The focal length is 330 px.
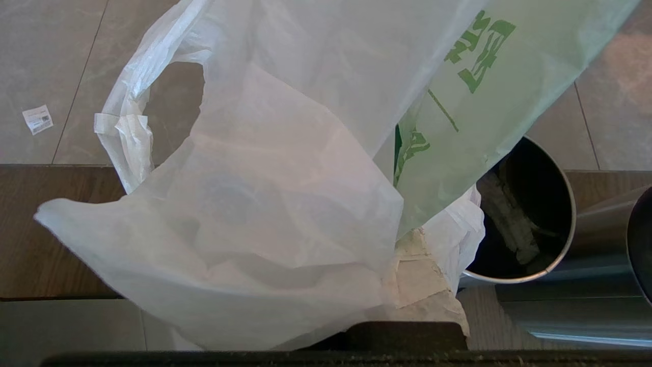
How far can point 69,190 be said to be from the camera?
708 millimetres

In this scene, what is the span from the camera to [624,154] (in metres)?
0.746

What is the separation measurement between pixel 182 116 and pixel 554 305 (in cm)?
82.1

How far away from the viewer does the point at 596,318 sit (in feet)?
1.474

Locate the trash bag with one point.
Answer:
[265, 214]

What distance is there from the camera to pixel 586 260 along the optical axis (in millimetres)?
425

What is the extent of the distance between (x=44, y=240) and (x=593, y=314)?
984mm

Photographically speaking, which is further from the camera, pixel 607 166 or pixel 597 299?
pixel 607 166

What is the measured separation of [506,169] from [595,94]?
1.874 ft

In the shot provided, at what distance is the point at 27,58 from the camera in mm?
841

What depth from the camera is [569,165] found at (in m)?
0.714

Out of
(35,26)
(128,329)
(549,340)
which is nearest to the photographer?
(128,329)

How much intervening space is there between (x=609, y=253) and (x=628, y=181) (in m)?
0.486

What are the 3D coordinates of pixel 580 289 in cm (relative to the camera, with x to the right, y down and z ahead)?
(34.9, 14.4, 44.6)

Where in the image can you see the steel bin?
(529, 219)

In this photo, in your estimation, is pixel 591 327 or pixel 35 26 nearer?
pixel 591 327

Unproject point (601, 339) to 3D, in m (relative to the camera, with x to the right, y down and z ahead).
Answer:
(0.407, 0.229, 0.480)

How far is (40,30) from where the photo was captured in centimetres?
87.4

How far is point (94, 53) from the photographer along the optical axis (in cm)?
84.2
